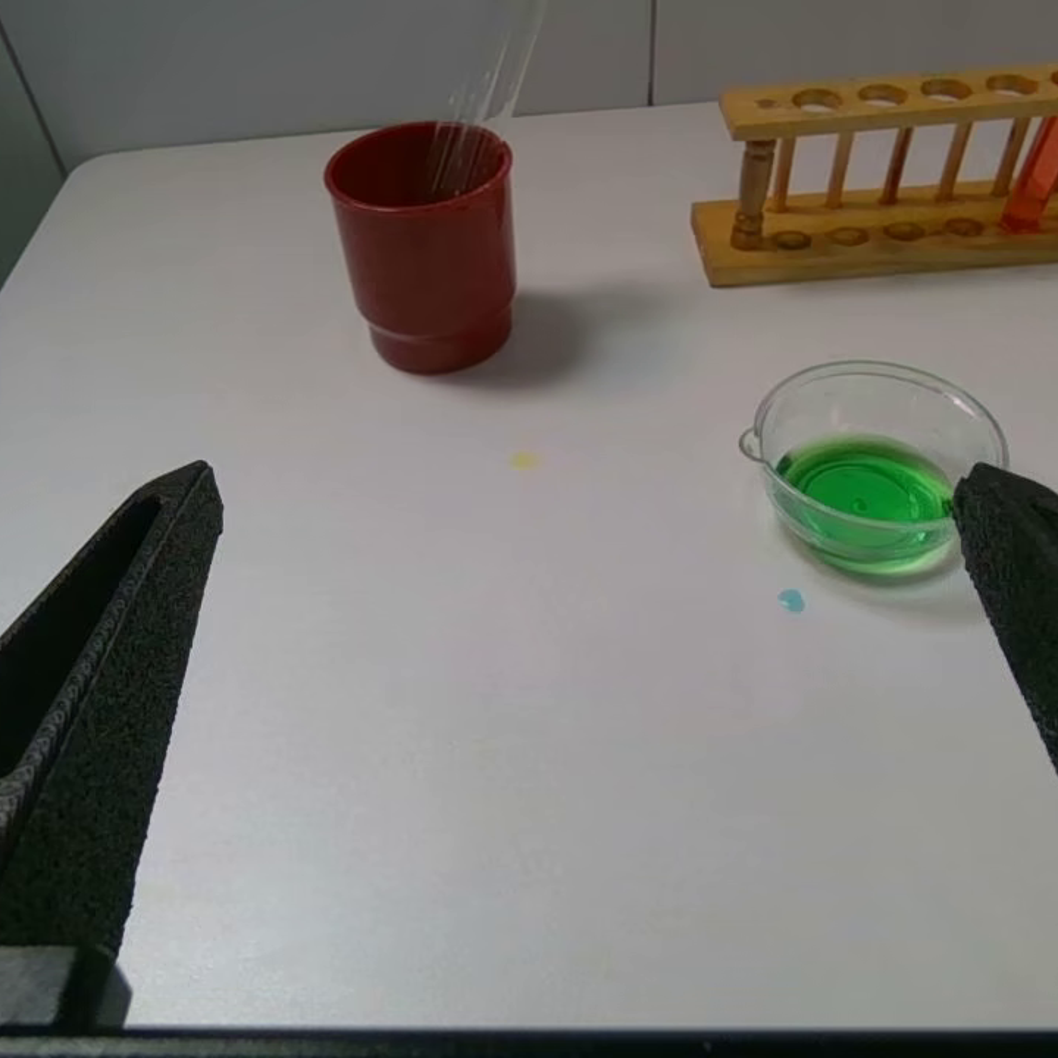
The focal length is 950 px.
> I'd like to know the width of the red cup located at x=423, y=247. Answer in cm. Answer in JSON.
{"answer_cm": 7.3}
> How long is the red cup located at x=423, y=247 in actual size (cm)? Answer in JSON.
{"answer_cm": 11.4}
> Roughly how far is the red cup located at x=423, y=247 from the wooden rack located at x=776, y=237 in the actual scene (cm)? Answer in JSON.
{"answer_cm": 20.1}
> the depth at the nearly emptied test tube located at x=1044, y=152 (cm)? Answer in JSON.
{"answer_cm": 45.5}
